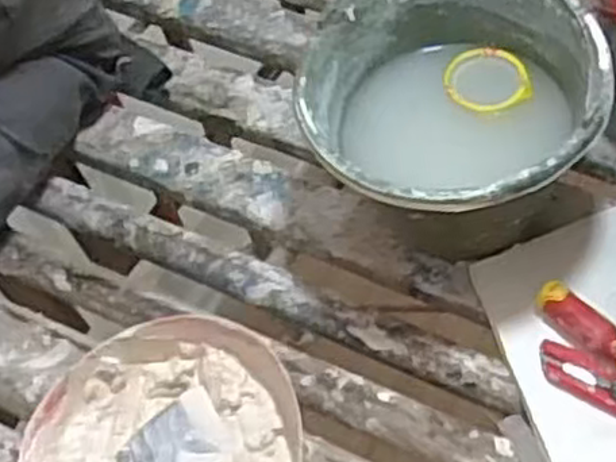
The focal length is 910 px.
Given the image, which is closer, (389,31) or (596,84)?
(596,84)

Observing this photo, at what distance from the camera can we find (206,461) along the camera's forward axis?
73.6 cm

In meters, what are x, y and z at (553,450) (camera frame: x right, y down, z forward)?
(0.185, 0.166, 0.681)

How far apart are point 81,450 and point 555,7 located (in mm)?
521

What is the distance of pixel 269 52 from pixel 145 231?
0.246m

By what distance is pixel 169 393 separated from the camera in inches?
30.62

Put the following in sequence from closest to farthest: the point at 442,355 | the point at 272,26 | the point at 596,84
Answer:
the point at 596,84, the point at 442,355, the point at 272,26

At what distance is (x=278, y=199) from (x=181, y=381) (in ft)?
0.628

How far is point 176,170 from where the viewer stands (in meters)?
0.905

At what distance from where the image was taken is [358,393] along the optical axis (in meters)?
0.756

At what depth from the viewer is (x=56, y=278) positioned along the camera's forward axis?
0.870 m

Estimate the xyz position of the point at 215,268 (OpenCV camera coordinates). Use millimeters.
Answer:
(-80, 32, 836)

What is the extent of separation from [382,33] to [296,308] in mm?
250

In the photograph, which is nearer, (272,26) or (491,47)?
(491,47)

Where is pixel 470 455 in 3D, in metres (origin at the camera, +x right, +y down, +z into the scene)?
(0.128, 0.177, 0.717)

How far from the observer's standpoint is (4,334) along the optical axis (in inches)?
33.70

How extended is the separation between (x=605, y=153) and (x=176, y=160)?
414 mm

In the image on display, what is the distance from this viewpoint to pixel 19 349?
845mm

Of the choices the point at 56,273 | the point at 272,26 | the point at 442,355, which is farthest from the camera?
the point at 272,26

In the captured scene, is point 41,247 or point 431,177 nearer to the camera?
point 431,177

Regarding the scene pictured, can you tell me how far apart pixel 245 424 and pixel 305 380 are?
0.061m

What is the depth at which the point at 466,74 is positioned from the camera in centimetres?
77.5

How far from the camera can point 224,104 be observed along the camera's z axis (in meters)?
0.943
